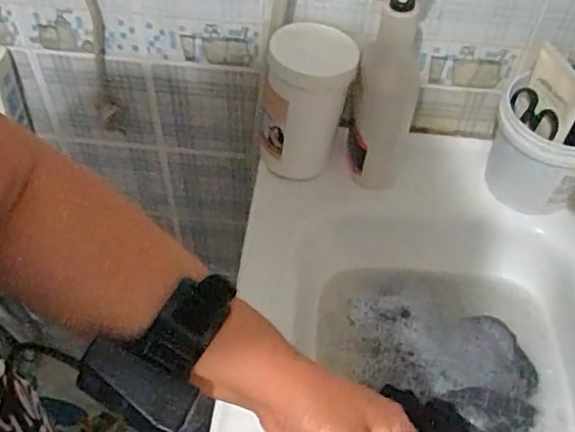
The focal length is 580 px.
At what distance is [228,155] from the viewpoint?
84.7 centimetres

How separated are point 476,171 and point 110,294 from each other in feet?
1.702

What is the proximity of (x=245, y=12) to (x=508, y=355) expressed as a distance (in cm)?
49.2

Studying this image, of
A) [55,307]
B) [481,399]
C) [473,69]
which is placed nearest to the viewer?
[55,307]

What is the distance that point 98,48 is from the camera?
2.423 ft

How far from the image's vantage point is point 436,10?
631 millimetres

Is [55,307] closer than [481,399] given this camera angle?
Yes

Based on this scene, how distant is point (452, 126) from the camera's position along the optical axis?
75.2 centimetres

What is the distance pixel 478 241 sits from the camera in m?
0.706

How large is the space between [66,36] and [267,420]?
1.874 feet

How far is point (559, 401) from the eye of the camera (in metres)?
0.613

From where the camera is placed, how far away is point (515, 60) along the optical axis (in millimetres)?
668

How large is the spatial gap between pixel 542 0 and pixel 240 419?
0.512 metres

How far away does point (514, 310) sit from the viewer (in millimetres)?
678

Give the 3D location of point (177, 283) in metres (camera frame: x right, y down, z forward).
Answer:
(-0.068, 0.041, 0.360)

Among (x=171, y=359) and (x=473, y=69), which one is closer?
(x=171, y=359)

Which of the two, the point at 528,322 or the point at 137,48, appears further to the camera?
the point at 137,48

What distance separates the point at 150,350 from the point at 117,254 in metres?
0.062

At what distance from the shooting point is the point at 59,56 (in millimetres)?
754

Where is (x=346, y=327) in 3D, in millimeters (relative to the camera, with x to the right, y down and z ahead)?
(69, 130, 683)

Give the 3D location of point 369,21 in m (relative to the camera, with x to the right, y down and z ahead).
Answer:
(0.090, -0.214, 0.641)

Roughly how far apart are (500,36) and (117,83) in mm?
479

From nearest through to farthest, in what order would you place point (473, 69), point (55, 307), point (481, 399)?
point (55, 307) < point (481, 399) < point (473, 69)
